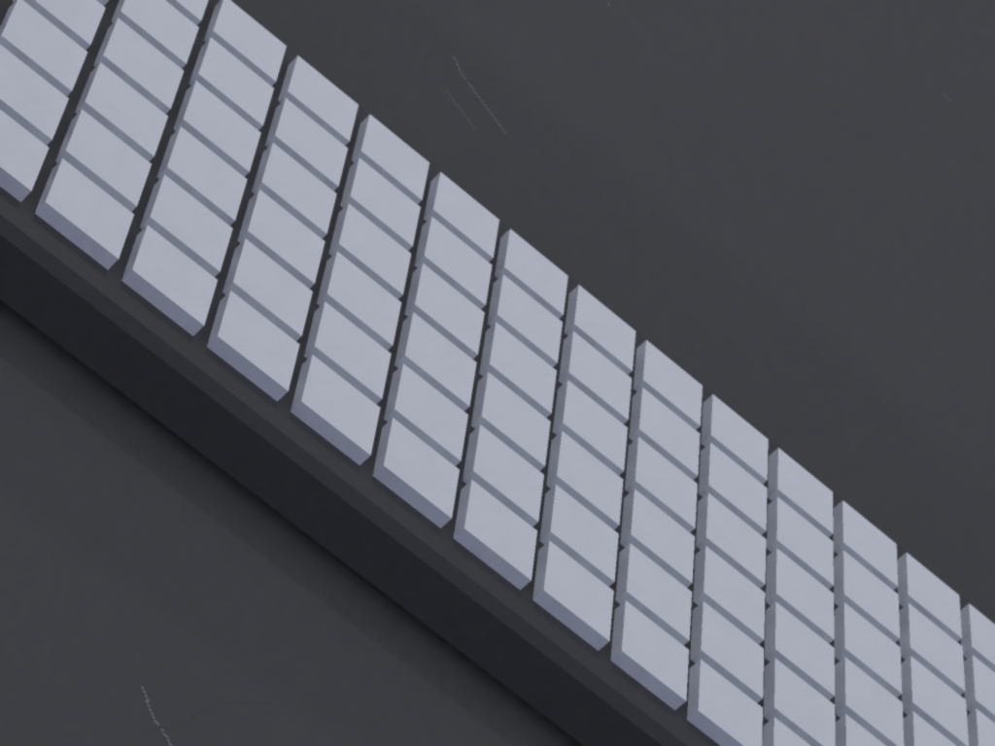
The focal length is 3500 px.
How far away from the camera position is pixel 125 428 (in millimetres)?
599

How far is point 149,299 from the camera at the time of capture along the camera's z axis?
602 mm

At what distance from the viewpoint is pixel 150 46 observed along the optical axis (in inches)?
25.90

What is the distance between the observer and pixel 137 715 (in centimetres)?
54.8

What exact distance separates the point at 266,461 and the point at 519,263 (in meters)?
0.118

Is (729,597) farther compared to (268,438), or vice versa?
(729,597)

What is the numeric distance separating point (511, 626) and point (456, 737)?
0.024 meters

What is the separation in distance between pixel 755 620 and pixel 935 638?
68 millimetres

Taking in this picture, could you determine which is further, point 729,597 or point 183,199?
point 729,597

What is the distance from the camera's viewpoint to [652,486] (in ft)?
2.248

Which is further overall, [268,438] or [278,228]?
[278,228]

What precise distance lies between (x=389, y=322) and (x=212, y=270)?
0.045 meters

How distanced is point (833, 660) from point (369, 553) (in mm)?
120

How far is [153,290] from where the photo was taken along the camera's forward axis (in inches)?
23.67

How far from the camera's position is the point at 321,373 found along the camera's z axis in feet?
2.041

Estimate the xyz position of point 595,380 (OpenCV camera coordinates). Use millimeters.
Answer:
(20, 1, 698)

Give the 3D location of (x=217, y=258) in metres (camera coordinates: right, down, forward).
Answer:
(-0.050, -0.020, 0.623)

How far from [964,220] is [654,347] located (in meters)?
0.263

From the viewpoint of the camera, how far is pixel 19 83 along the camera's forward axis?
2.015 ft

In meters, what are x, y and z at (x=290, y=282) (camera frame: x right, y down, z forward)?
(-0.038, -0.017, 0.636)

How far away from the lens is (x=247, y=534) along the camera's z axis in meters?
0.604
